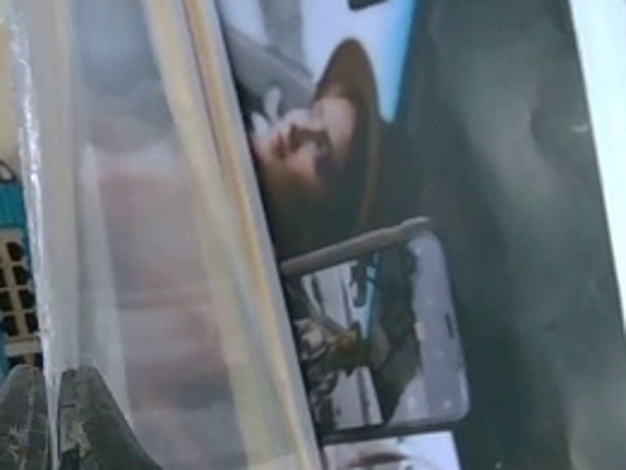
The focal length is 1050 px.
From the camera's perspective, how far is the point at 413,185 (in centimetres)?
36.2

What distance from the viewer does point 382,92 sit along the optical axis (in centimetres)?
36.8

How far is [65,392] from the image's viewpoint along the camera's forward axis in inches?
4.97

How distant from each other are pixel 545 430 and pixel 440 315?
5.0 centimetres

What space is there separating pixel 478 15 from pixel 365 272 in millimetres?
95

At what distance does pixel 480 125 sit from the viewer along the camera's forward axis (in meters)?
0.341

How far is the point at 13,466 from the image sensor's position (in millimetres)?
99

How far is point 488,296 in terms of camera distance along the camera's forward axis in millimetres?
344

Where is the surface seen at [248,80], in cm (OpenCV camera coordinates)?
(-2.7, -6.1, 41.8)

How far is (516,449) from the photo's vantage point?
339mm

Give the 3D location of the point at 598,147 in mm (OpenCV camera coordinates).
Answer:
(75, -24, 314)

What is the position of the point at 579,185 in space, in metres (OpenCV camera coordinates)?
(0.072, -0.013, 0.318)

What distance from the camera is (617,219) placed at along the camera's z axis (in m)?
0.311

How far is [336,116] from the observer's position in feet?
1.260
